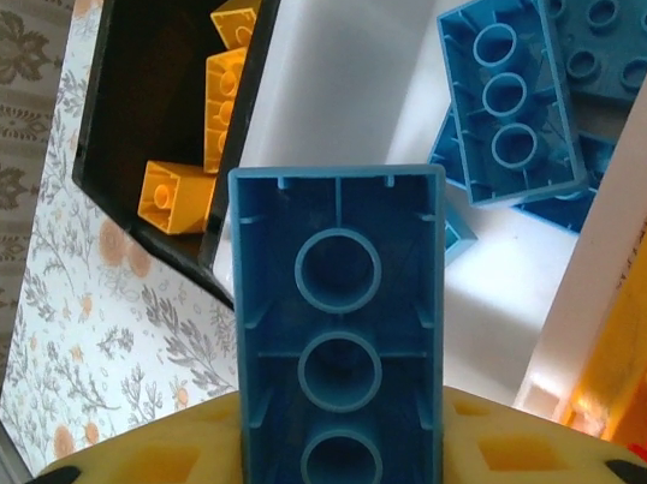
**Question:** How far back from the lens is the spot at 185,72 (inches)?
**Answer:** 10.1 inches.

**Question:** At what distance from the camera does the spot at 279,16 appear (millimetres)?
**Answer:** 154 millimetres.

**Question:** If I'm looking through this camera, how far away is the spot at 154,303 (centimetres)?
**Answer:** 33.6 centimetres.

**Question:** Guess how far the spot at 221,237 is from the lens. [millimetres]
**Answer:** 173 millimetres.

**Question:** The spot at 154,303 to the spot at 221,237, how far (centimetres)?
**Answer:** 18.9 centimetres.

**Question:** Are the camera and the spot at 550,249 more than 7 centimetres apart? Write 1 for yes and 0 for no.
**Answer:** 1

